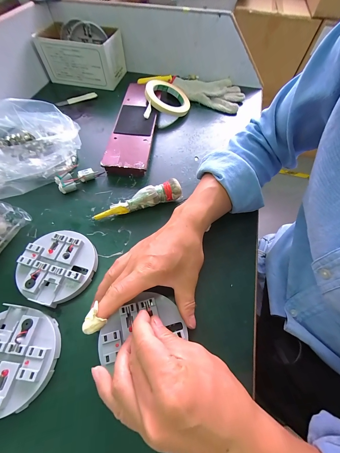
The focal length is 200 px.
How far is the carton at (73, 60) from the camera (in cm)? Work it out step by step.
Edge pixels: (34, 45), (125, 58)
Actual size: about 24.1 cm
Size in pixels = sqrt((125 - 34)^2 + (58 - 45)^2) = 92 px
Depth = focal length * actual size / size in pixels = 200 * 24.1 / 92 = 52.4 cm
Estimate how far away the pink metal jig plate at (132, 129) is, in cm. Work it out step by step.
Edge pixels: (144, 85), (112, 173)
Actual size: about 20.6 cm
Size in pixels = sqrt((144 - 112)^2 + (173 - 85)^2) = 94 px
Depth = focal length * actual size / size in pixels = 200 * 20.6 / 94 = 43.8 cm
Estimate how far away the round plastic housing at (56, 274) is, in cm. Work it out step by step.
Edge pixels: (15, 269), (97, 269)
Actual size: about 11.6 cm
Size in pixels = 97 - 15 = 82 px
Depth = focal length * actual size / size in pixels = 200 * 11.6 / 82 = 28.3 cm
